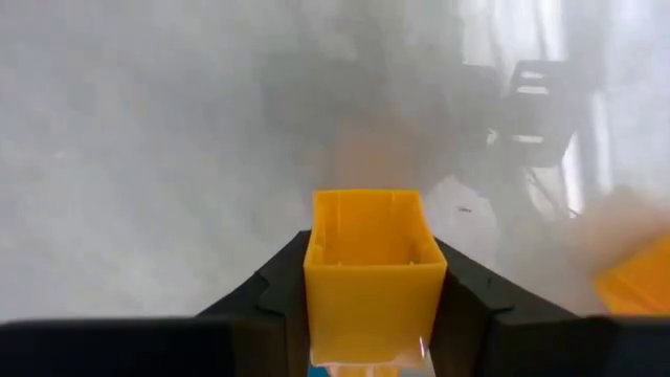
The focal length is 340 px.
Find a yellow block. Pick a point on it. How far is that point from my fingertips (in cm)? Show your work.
Where the fingertips would meet: pixel (366, 247), depth ≈ 10.9 cm
Yellow block: pixel (366, 249), depth ≈ 10.0 cm
Forward = object depth − fingertip depth = 10.0 − 10.9 = -0.9 cm
Right of the fingertips ≈ -0.1 cm
Down from the fingertips ≈ -0.1 cm
Total distance = √(forward² + right² + down²) = √((-0.9)² + (-0.1)² + (-0.1)²) = 0.9 cm
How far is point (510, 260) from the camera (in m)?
0.128
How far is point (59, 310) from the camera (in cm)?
19.6
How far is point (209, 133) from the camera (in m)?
0.122
